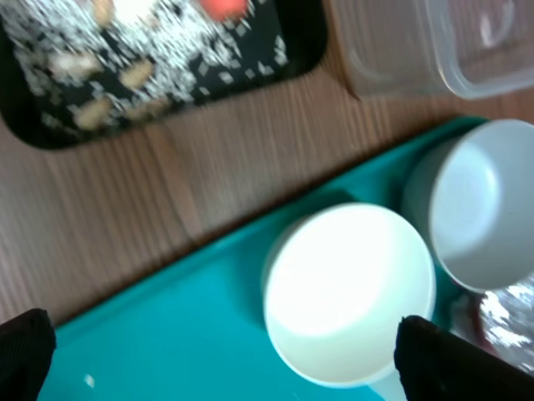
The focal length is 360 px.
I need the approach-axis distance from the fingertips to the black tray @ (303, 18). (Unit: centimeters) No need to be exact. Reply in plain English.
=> Measured along the approach axis, the fingertips are short of the black tray by 18 cm.
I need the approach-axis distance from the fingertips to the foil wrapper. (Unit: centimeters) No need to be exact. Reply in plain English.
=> Measured along the approach axis, the fingertips are short of the foil wrapper by 13 cm.
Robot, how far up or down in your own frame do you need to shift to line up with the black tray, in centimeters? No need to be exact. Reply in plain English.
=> In the gripper frame, the vertical correction needed to align with the black tray is 8 cm up.
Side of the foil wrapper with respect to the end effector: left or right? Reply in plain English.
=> With respect to the fingers, the foil wrapper is located on the right.
